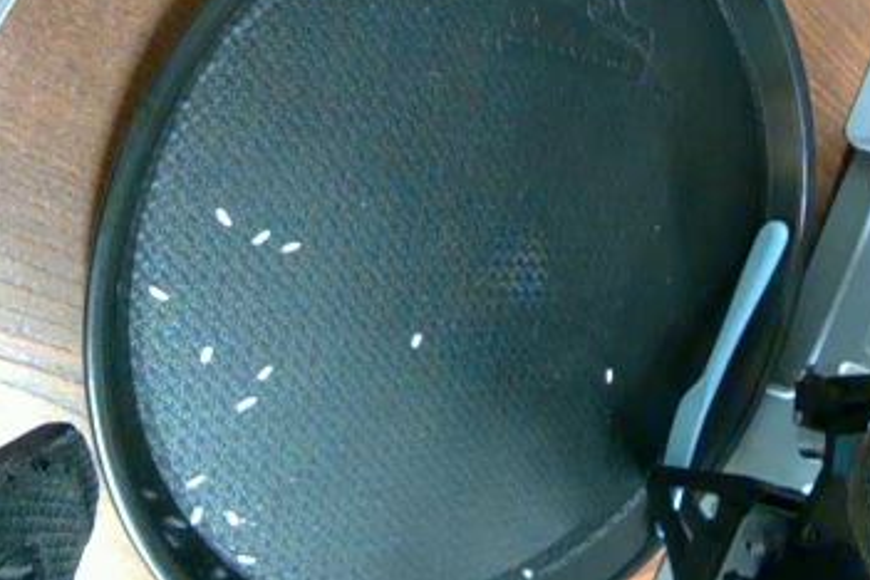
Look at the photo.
> Does reaching the white spoon located at [747, 291] mean moving the hand left or right?
Right
> How far should I advance the hand so its fingertips are level with the white spoon located at [747, 291]?
29.0 cm
